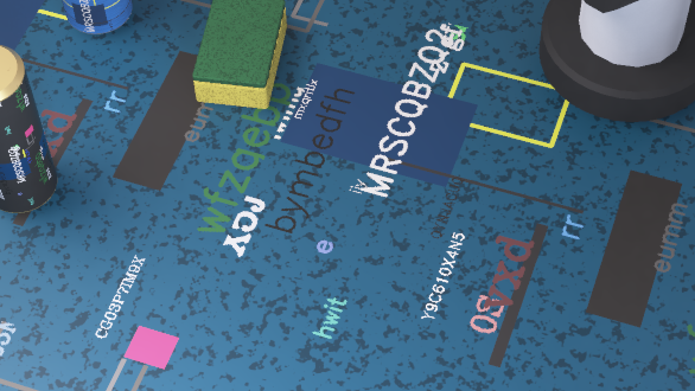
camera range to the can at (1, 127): 105.8 cm
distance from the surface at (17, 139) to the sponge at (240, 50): 19.7 cm
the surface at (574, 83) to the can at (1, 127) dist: 41.7 cm
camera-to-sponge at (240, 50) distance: 118.7 cm
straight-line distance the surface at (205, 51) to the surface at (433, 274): 24.8 cm
